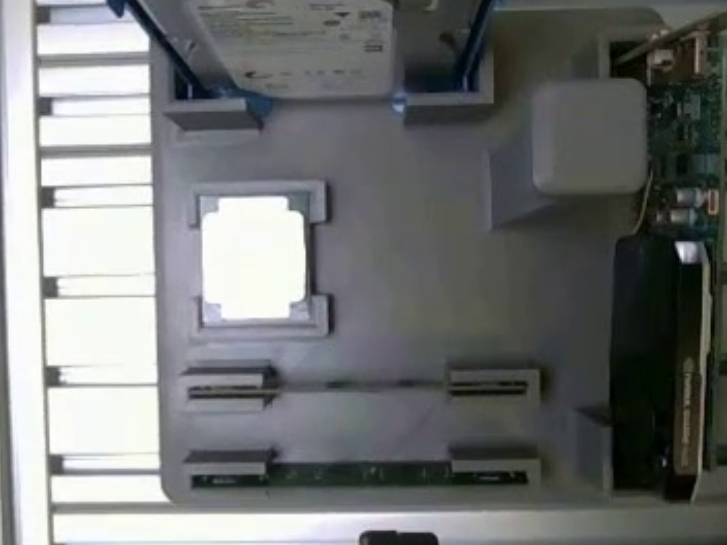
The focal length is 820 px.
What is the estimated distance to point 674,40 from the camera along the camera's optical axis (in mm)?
280

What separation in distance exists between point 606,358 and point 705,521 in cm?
8.7

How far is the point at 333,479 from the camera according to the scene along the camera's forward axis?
32.7cm

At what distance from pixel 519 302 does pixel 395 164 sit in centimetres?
7.8

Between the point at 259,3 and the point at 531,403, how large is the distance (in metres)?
0.185

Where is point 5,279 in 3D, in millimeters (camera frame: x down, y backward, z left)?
(3, -361, 162)

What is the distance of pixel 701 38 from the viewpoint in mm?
270

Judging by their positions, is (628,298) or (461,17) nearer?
(461,17)

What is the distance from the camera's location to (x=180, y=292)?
0.347 metres

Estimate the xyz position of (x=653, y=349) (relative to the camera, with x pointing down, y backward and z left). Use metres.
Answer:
(0.027, -0.287, -0.102)

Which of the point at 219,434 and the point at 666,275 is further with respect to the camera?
the point at 219,434

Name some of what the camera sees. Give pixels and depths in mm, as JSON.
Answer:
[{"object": "grey holder", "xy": [401, 269], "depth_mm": 346}, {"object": "upright expansion card", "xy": [668, 325], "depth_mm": 277}, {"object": "ram", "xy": [360, 469], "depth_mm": 336}, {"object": "square silver processor", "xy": [255, 257], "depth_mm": 334}]

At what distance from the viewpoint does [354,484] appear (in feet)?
1.062

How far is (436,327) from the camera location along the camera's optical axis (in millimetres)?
345

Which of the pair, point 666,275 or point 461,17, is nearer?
point 461,17

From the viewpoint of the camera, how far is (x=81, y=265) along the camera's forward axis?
0.357 metres

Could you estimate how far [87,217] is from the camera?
14.05 inches

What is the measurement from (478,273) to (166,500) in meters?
0.170
